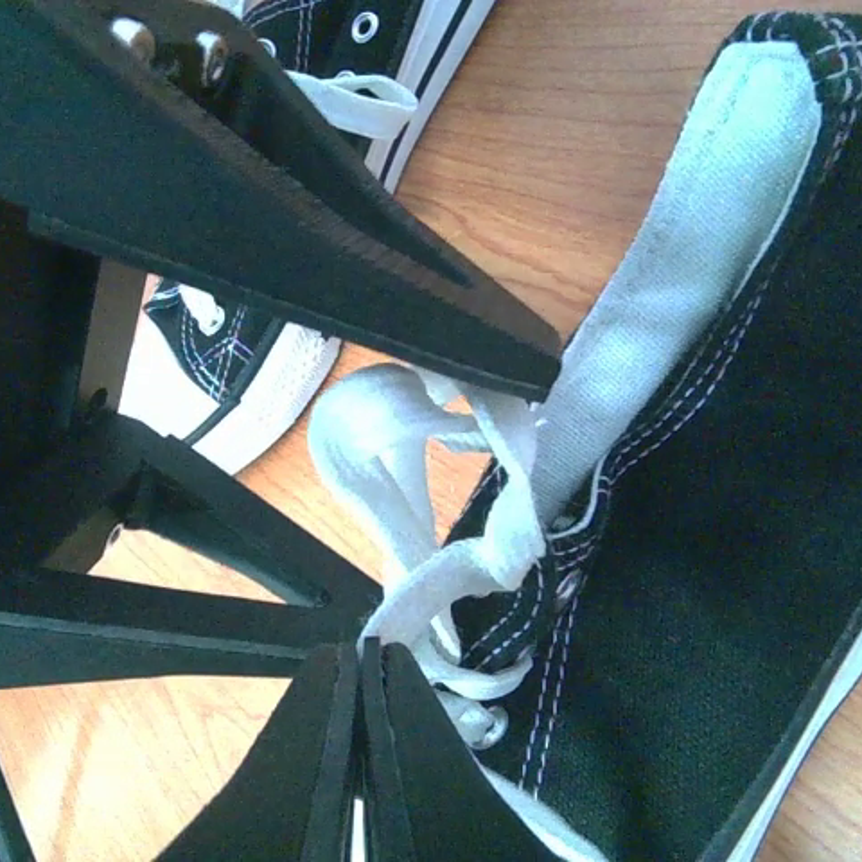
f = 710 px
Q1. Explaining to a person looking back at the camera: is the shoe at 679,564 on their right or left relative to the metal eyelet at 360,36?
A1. left

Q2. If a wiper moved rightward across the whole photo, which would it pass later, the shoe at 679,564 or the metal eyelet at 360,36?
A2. the shoe

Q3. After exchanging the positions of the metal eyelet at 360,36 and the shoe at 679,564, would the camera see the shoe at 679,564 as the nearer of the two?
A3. no

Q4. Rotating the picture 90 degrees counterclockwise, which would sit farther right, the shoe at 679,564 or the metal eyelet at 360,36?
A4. the shoe

